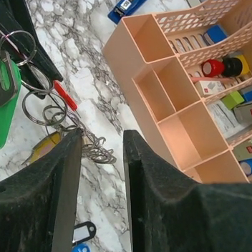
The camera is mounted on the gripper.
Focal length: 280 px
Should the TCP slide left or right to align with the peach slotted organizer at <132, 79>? right
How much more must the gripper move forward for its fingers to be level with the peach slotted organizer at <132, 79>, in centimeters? 22.6 cm
